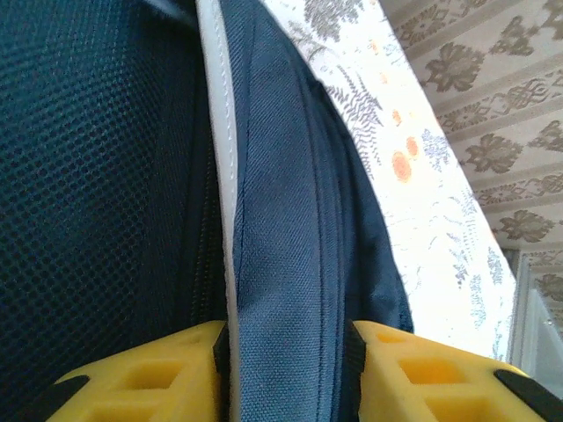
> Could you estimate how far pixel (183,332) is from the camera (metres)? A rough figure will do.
0.08 metres
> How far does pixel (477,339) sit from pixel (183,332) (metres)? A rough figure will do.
0.42 metres
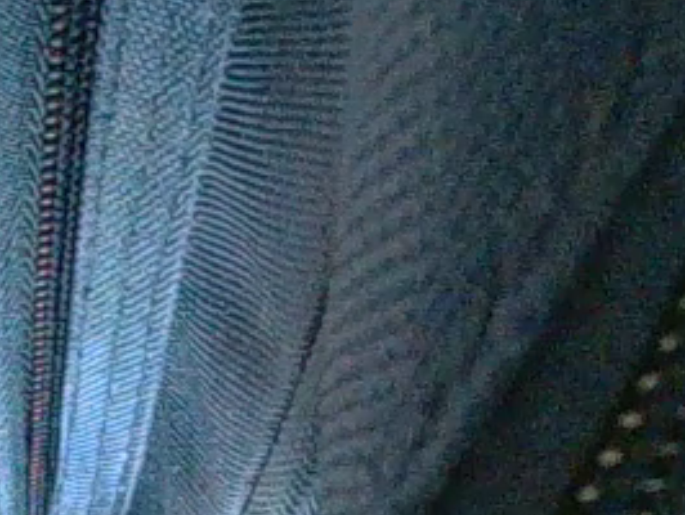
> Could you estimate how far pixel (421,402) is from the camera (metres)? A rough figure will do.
0.05 metres
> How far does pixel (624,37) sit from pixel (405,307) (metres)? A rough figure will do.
0.02 metres
